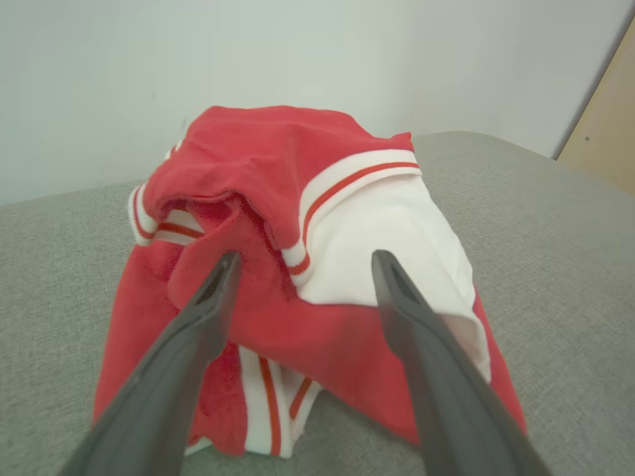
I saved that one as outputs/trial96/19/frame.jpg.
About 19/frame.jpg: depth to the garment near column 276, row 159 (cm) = 11.6
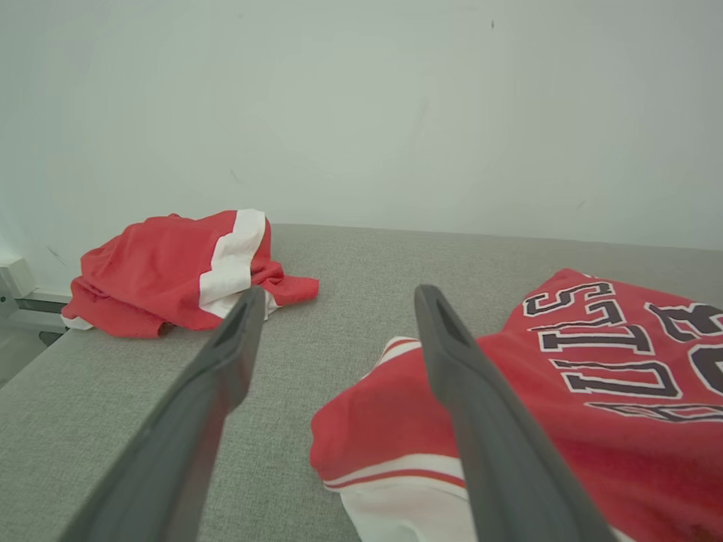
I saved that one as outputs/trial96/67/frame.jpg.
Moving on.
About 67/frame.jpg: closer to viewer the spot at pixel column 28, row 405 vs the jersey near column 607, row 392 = jersey near column 607, row 392
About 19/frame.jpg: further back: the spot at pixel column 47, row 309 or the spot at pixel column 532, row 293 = spot at pixel column 532, row 293
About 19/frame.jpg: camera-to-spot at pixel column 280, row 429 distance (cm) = 11.0
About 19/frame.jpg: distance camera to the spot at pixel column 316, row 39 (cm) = 46.9
